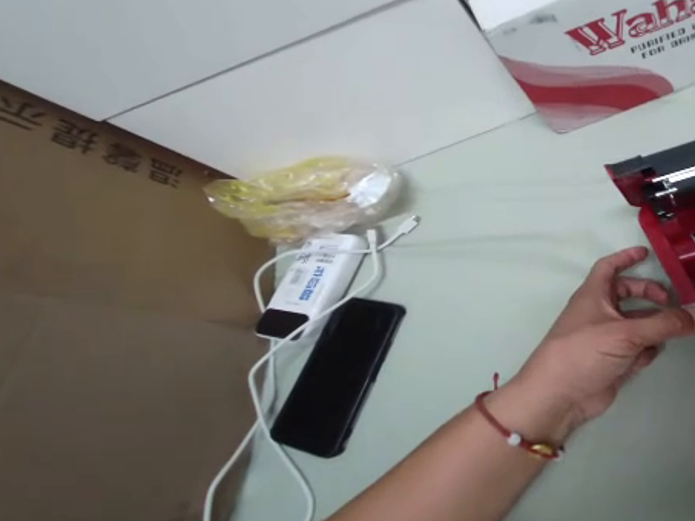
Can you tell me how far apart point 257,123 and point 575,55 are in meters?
0.340

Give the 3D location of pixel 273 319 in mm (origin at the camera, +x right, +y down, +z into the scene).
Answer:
(-64, 75, 585)

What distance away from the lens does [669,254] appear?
0.283 m

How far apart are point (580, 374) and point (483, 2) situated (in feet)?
1.267

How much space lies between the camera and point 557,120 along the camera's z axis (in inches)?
18.35

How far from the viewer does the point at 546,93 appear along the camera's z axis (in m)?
0.419

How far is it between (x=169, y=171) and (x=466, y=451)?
0.474 metres

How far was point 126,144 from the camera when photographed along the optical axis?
57.4 centimetres

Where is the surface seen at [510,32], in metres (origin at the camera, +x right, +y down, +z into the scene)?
(0.115, -0.238, 0.345)

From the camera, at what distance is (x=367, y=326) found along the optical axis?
0.535 metres

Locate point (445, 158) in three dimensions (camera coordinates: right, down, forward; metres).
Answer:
(0.107, -0.159, 0.583)

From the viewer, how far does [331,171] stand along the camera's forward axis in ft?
1.863

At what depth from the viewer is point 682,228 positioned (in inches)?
12.16

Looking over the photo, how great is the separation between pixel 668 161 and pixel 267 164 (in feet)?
1.520

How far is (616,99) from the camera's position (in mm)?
422

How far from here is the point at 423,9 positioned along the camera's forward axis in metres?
0.390

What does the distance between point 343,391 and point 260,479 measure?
11.4cm

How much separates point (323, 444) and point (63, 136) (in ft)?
1.358

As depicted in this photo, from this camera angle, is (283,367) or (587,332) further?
(283,367)
